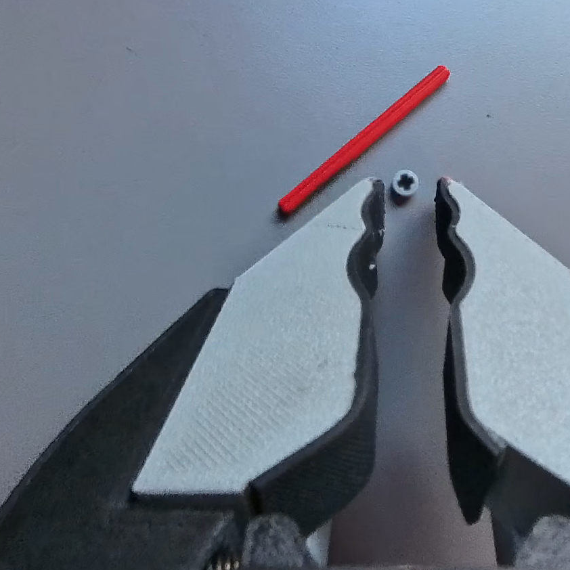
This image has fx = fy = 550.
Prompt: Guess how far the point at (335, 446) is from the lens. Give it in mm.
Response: 71 mm from the camera.

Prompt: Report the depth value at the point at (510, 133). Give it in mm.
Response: Somewhere near 149 mm.

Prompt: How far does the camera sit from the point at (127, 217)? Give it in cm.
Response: Close to 15.8 cm.

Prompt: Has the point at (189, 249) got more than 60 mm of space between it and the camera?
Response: yes

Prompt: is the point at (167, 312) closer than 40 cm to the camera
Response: yes

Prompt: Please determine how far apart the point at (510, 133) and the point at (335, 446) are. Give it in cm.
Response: My estimate is 11.8 cm.

